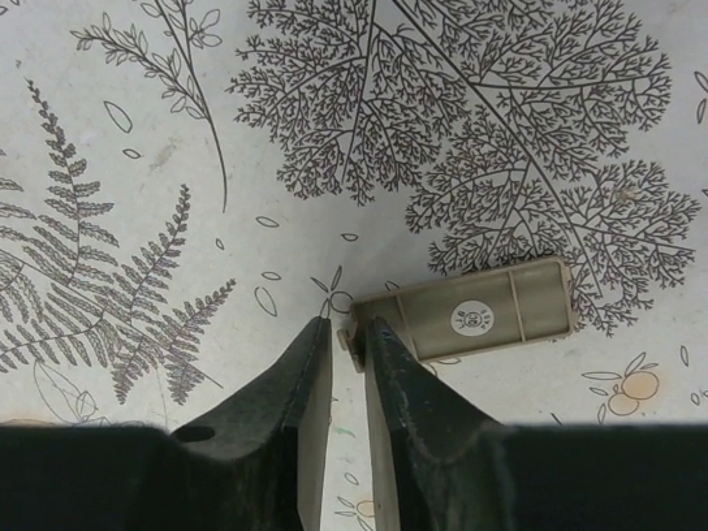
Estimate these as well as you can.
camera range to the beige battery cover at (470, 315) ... 150 mm
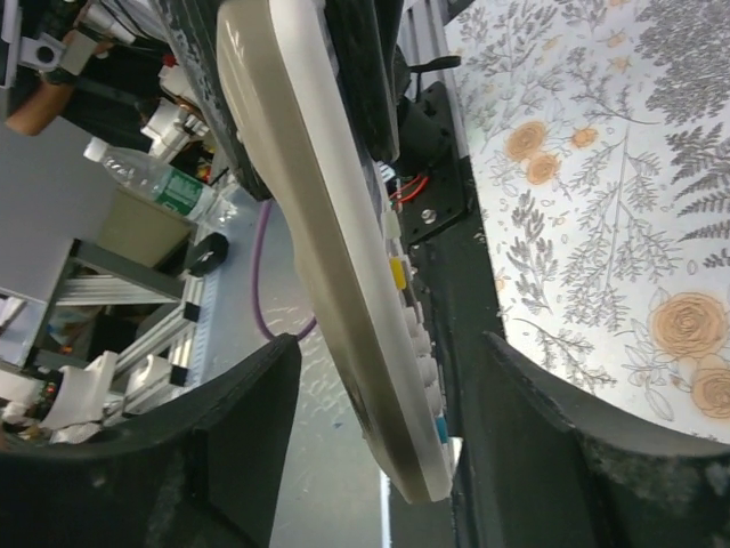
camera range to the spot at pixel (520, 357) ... 111 mm
